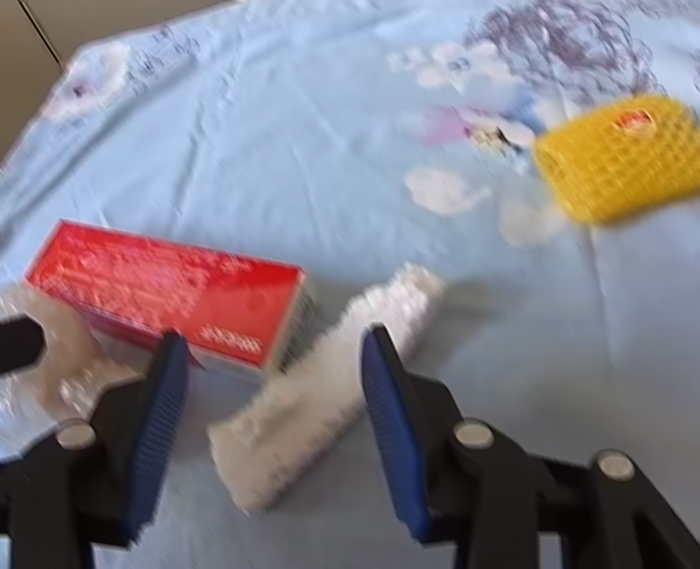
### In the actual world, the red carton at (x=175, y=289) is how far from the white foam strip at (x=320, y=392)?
70 millimetres

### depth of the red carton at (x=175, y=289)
183 millimetres

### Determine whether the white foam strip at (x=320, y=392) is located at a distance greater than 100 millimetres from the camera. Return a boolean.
True

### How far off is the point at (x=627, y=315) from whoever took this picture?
164 millimetres

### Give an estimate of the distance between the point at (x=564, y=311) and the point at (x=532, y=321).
13 millimetres

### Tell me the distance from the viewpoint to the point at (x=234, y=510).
156 millimetres

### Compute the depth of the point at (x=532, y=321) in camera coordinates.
173 millimetres

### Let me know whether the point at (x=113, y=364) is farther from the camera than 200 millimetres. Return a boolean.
False

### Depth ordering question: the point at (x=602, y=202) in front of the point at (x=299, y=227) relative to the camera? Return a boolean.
True

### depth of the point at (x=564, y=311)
172 millimetres

